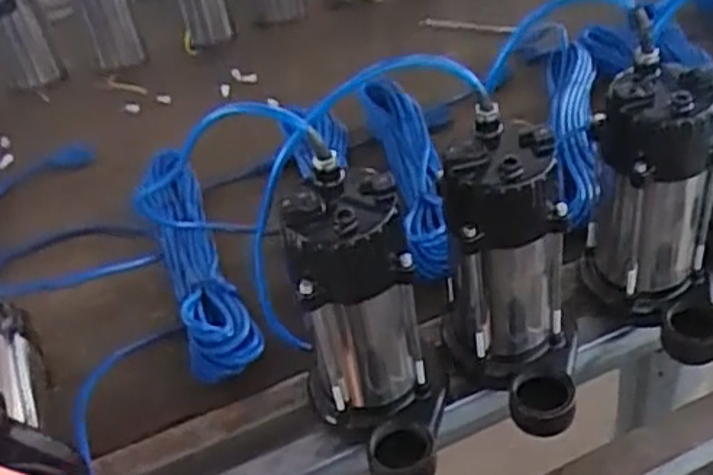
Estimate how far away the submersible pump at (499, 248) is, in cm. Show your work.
Opposite edges: (516, 119), (520, 430)
Physical size ≈ 25.7 cm
Apparent size = √((520 - 516)² + (430 - 119)²) = 311 px
Focal length ≈ 830 px
Distance from the camera = focal length · physical size / apparent size = 830 · 25.7 / 311 = 68.6 cm
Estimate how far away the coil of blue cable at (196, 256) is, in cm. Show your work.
Opposite edges: (159, 151), (234, 376)
Physical size ≈ 25.6 cm
Apparent size = √((234 - 159)² + (376 - 151)²) = 237 px
Distance from the camera = focal length · physical size / apparent size = 830 · 25.6 / 237 = 89.7 cm
